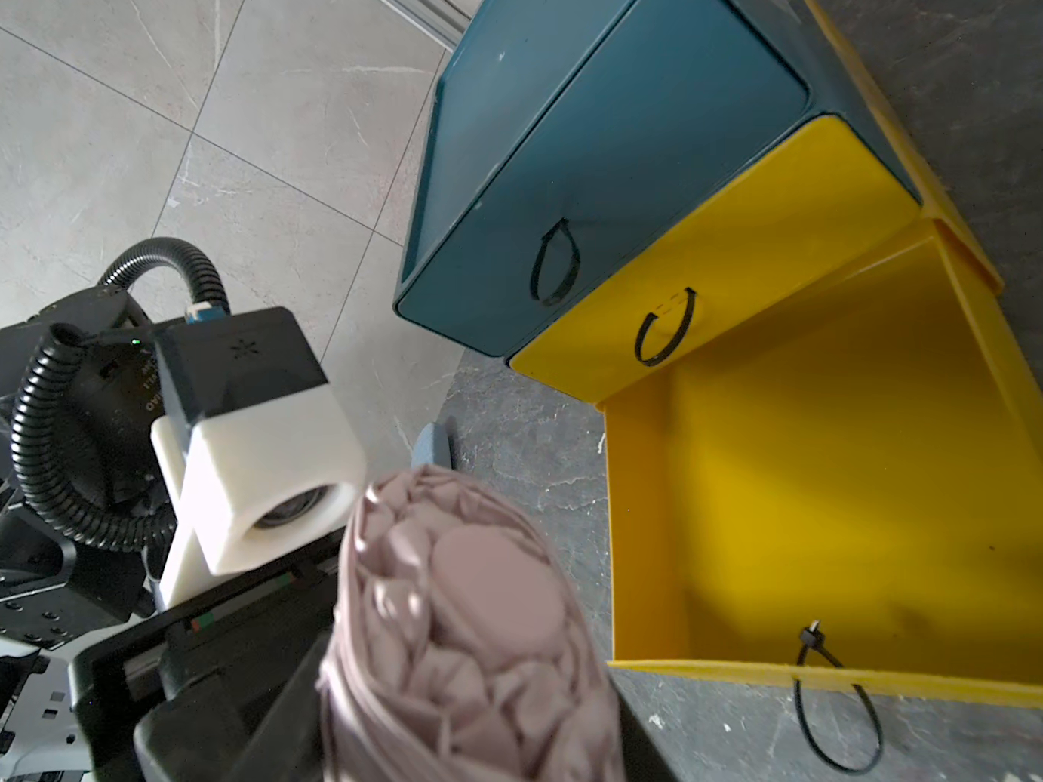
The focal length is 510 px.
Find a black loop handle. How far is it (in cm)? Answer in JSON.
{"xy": [554, 299], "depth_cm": 22.9}
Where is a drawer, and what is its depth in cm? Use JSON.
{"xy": [815, 204], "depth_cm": 20.0}
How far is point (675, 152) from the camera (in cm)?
18.9
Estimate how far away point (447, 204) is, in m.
0.258
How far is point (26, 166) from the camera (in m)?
0.581
